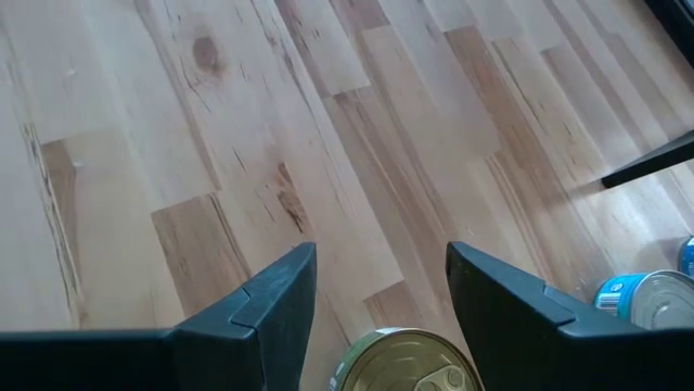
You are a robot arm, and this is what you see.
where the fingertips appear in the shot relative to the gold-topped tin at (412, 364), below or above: above
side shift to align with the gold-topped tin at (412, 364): 0.02 metres to the right
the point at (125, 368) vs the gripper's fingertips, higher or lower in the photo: lower
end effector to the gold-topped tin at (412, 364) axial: 0.05 metres
